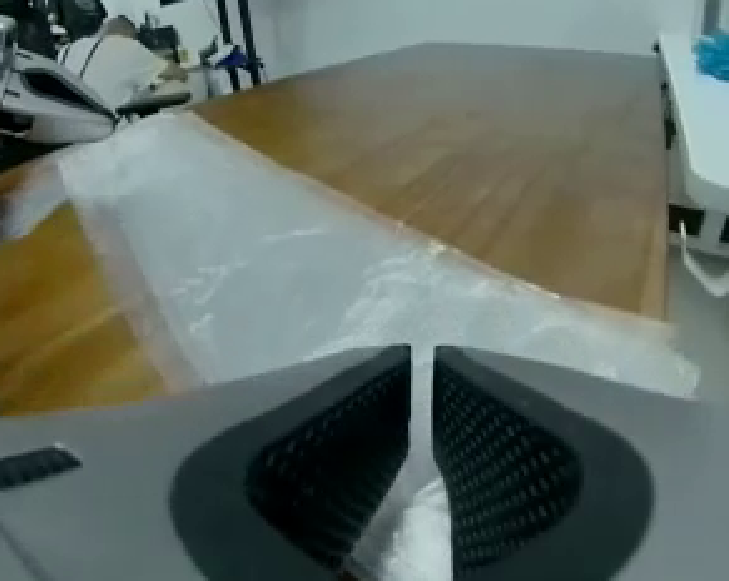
estimated depth of the point at 417,73 = 20.1 inches.
the plastic bag at 251,239 depth estimate = 8.9 inches.
the point at 231,236 camera distance = 9.1 inches.
the point at 635,166 distance to camera = 8.6 inches.
